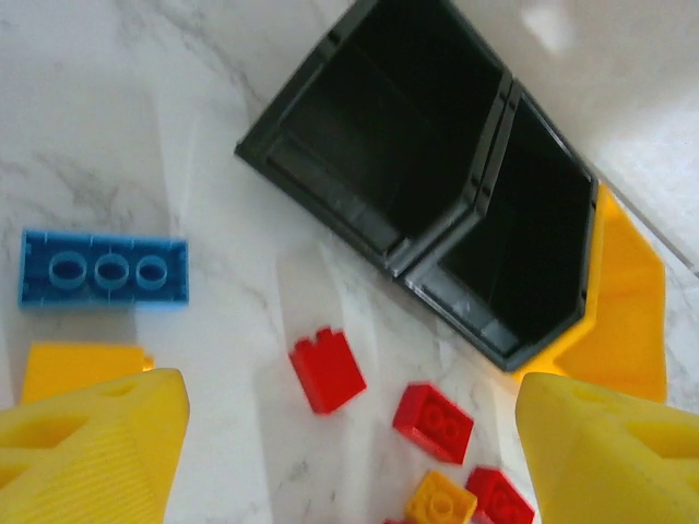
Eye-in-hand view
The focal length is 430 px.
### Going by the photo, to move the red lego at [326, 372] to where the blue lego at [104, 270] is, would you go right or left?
left

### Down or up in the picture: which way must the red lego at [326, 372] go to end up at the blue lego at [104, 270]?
up

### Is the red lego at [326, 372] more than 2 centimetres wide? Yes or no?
Yes.

